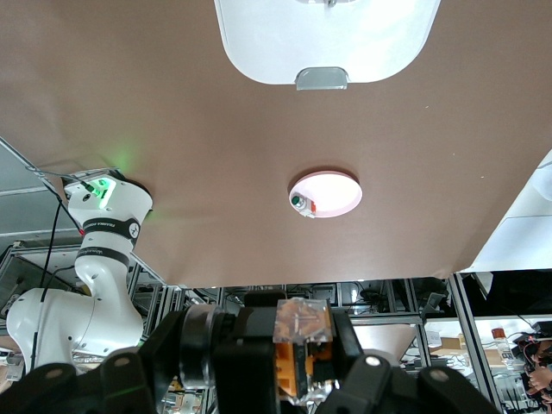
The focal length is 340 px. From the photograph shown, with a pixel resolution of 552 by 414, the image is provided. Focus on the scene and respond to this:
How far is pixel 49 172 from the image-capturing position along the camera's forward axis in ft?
2.694

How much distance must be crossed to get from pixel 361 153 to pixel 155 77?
45.0 centimetres

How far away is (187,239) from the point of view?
109.2 centimetres

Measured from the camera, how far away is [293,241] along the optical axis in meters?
1.093

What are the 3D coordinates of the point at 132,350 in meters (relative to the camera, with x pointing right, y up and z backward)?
(-0.053, -0.051, -0.121)

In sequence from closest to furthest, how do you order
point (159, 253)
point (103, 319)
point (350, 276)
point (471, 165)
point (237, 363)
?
1. point (237, 363)
2. point (103, 319)
3. point (471, 165)
4. point (159, 253)
5. point (350, 276)

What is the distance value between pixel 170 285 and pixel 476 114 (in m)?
1.264

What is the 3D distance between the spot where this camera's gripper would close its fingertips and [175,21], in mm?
522

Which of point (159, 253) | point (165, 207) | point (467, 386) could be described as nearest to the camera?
point (467, 386)

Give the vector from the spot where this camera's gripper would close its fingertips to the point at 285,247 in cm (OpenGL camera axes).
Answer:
(3.5, -6.4, -97.0)

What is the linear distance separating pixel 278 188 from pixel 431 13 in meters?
0.553

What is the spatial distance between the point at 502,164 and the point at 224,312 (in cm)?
84.0

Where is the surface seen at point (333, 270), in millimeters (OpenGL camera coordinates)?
(209, -228, -1280)

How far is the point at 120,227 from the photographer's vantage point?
0.774 meters

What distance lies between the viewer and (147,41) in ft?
1.781

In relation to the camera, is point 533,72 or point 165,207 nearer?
point 533,72

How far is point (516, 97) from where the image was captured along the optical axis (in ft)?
2.034

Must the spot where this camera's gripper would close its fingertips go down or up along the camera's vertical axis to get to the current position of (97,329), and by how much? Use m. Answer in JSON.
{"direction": "down", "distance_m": 0.175}

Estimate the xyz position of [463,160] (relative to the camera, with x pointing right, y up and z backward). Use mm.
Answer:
(424, 114, -763)

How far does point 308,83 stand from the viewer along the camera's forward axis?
422mm

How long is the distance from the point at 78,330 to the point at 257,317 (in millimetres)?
633

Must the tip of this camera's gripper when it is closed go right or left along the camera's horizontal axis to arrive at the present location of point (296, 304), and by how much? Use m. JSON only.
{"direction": "right", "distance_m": 0.018}

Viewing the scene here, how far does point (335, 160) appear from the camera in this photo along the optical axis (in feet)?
2.533

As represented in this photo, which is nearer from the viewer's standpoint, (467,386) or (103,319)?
(467,386)

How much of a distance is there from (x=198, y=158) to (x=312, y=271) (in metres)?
0.703

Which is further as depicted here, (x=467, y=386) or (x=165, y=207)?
(x=165, y=207)

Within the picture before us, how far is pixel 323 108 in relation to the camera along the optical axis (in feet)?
2.123
